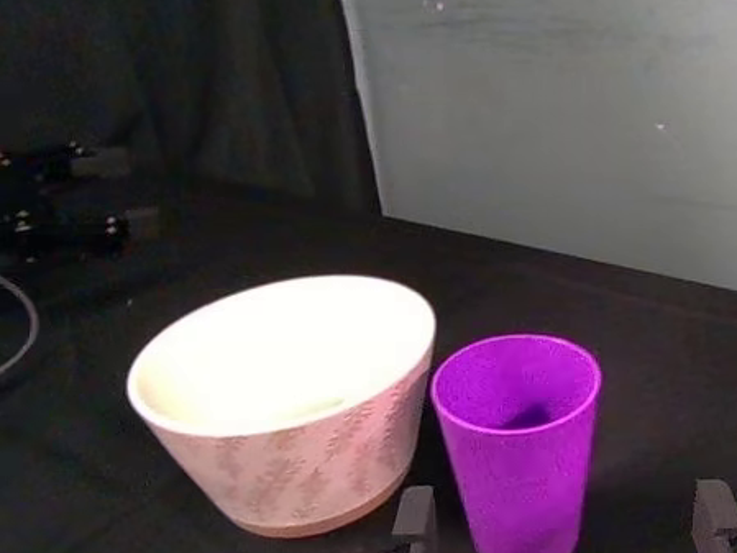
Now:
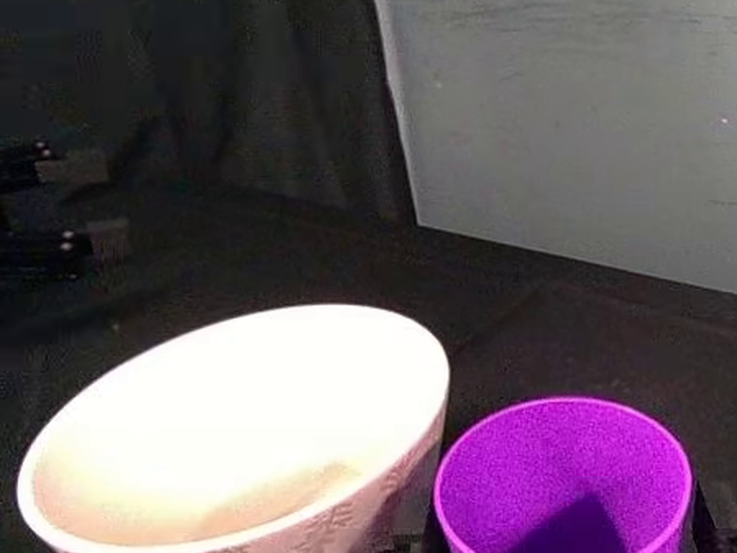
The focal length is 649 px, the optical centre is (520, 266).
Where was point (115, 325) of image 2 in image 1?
[129, 300]
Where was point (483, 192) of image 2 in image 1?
[445, 188]
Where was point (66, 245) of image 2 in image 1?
[111, 229]
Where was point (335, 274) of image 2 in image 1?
[320, 259]
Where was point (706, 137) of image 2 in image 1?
[645, 140]
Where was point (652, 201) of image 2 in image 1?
[598, 196]
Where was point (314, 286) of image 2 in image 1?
[302, 269]
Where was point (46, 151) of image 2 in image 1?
[79, 149]
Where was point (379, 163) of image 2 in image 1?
[348, 159]
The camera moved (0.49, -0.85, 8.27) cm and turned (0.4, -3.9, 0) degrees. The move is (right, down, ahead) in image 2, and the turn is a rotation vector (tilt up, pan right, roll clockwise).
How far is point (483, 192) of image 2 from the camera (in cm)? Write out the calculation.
Match in image 1: (445, 188)
Lens distortion: small
Without the rotation = (445, 188) rotated by (-0.4, 3.9, 0) degrees = (490, 193)
Parallax in x = 490 − 483 = 7 px, too small to triangulate
Estimated depth ≈ 91.0 cm
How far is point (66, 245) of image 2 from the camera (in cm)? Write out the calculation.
Match in image 1: (111, 229)
Lens distortion: small
Without the rotation = (111, 229) rotated by (-0.4, 3.9, 0) degrees = (170, 235)
Parallax in x = 170 − 66 = 104 px
Pixels from centre = 170 − 520 = -350 px
Depth = (focal length × move right − pixels from centre × move ahead) ÷ parallax = (649 × 0.49 − (-350) × 8.27) ÷ 104 = (318.01 − (-2894.5)) ÷ 104 = 3212.51 ÷ 104 = 30.9 cm
